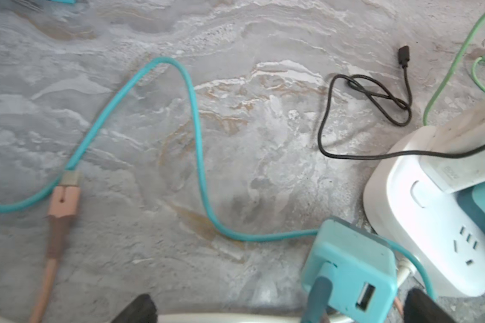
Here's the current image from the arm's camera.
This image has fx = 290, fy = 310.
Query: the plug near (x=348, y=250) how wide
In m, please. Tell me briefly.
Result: I'd say 0.040 meters.
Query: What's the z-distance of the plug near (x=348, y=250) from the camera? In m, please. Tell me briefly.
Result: 0.133 meters or so.
